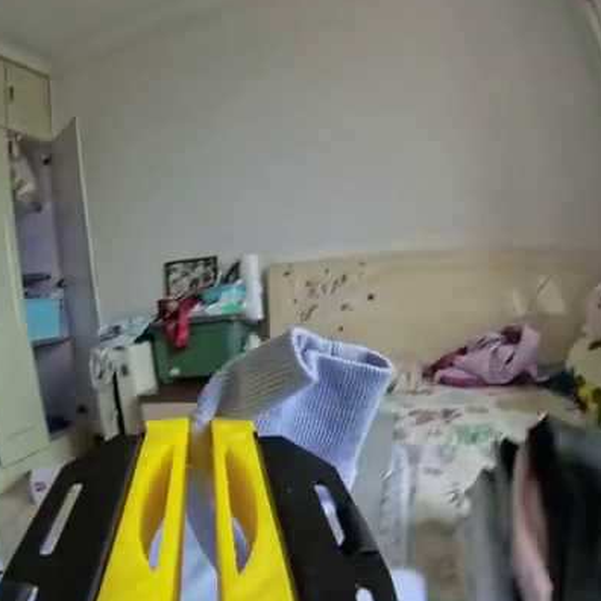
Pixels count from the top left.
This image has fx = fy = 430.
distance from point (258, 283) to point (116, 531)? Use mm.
around 2129 mm
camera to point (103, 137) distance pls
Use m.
around 2.420 m
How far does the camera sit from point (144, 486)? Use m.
around 0.083 m
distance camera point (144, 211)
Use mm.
around 2354 mm
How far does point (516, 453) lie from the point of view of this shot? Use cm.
around 56.5 cm
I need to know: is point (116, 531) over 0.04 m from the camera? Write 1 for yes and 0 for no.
1
